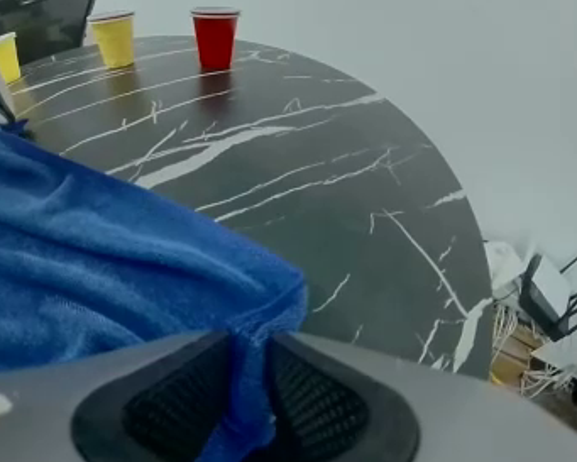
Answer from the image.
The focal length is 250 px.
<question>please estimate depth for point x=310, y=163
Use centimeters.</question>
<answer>20.9 cm</answer>
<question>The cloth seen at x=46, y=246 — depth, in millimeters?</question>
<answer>112 mm</answer>
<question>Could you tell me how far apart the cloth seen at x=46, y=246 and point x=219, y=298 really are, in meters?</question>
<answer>0.111 m</answer>
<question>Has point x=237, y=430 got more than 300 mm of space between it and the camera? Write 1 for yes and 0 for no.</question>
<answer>0</answer>
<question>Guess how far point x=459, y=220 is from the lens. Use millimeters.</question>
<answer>200 mm</answer>
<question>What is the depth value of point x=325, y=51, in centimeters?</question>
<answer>64.3 cm</answer>
